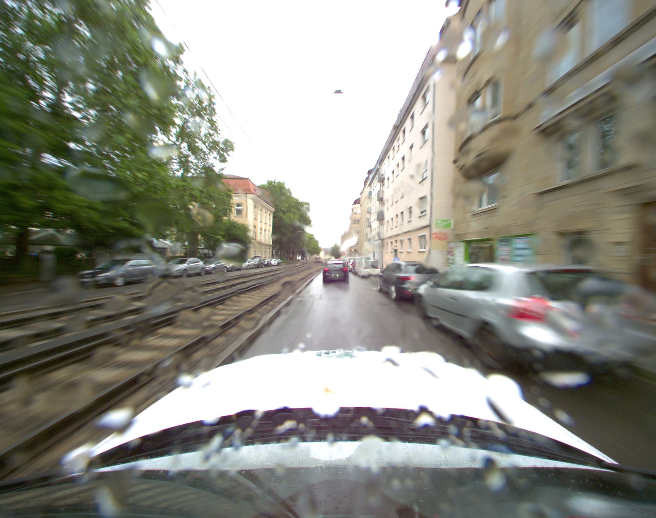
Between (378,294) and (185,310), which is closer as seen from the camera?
(185,310)

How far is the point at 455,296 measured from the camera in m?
4.39

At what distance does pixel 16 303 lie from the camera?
25.9 feet

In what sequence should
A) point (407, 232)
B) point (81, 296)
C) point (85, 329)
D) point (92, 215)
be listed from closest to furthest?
point (85, 329) → point (81, 296) → point (92, 215) → point (407, 232)

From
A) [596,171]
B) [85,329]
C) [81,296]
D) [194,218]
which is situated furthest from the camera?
[194,218]

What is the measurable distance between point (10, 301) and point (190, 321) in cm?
827

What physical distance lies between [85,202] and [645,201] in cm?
1880

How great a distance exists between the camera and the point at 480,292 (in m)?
3.71

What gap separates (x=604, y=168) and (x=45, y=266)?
26455mm

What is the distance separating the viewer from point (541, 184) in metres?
8.05

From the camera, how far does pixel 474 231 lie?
11.7m

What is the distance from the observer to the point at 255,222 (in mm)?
50849

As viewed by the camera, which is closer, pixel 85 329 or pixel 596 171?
pixel 85 329

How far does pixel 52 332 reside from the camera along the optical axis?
4.76 m

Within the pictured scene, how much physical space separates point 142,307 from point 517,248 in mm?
12288

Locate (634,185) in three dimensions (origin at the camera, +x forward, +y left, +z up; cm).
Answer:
(542, -666, 156)

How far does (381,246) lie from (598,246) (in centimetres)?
3003

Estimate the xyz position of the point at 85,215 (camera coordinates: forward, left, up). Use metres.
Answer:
(11.02, 11.08, 1.88)

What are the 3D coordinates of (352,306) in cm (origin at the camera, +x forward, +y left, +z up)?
(780, -64, -154)

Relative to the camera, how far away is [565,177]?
758cm

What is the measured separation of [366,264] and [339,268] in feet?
15.9

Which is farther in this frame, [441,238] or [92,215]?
[441,238]

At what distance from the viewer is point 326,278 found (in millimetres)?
15476
